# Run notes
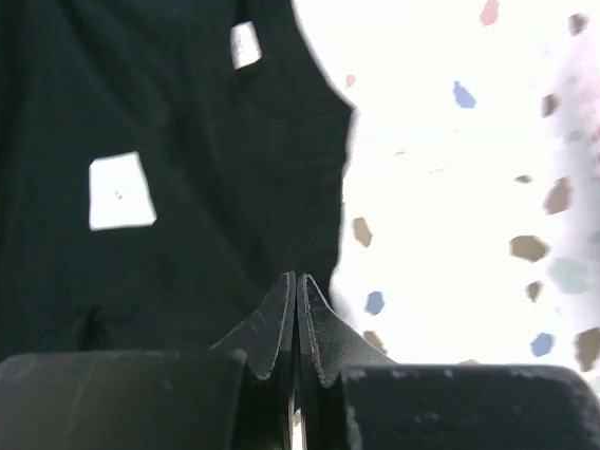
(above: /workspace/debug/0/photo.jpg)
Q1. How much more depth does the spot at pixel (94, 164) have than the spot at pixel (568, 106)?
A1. 5.8 centimeters.

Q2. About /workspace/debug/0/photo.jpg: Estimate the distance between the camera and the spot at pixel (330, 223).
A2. 26.7 centimeters.

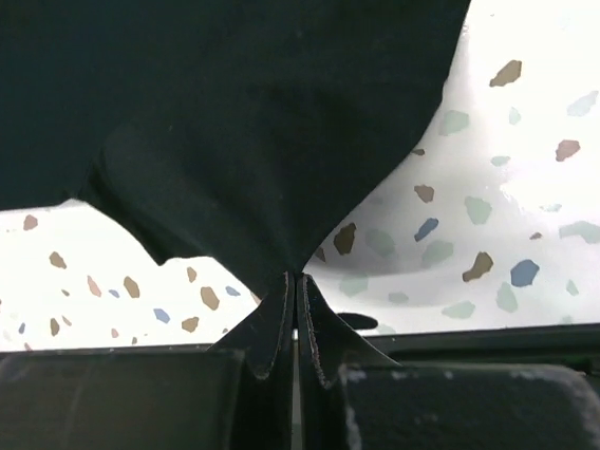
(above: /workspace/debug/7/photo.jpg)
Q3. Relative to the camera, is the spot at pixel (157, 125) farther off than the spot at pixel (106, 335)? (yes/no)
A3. No.

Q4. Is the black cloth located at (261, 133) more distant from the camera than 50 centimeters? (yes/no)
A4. No.

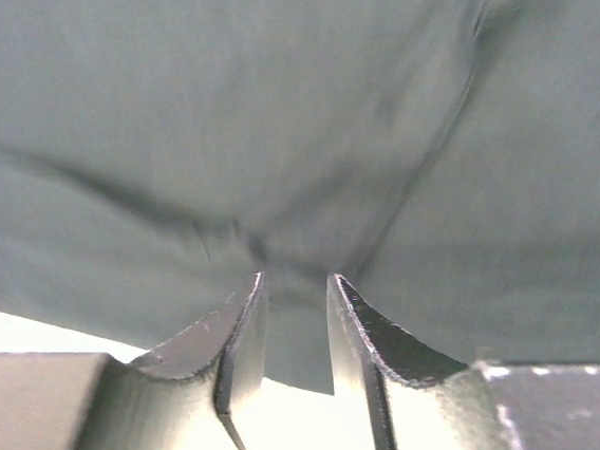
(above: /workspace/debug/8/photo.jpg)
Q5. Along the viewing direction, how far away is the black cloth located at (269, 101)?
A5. 21.3 centimeters.

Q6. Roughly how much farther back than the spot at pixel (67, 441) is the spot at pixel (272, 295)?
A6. 20.4 centimeters.

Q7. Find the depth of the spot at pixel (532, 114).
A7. 17.8 centimeters.

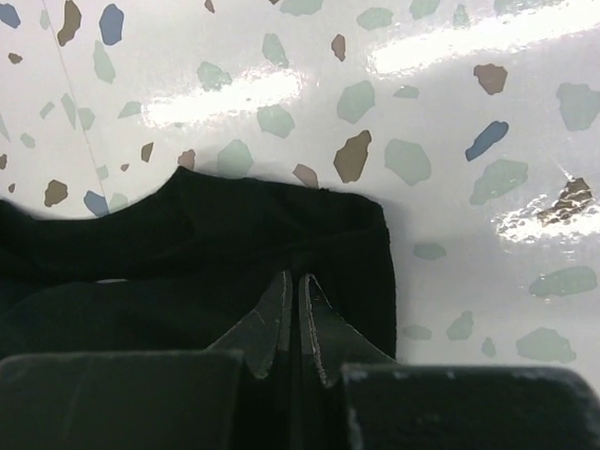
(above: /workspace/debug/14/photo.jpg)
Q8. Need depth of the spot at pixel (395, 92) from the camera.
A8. 14.5 centimeters.

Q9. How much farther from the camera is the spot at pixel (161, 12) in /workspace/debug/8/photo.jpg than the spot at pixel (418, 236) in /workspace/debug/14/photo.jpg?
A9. 6.6 centimeters.

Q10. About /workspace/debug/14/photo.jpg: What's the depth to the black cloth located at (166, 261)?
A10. 19.1 centimeters.

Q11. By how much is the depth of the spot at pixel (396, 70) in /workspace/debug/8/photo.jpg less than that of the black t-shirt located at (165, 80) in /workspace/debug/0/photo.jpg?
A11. 9.7 centimeters.

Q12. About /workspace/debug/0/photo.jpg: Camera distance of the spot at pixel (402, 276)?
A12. 25.8 centimeters.

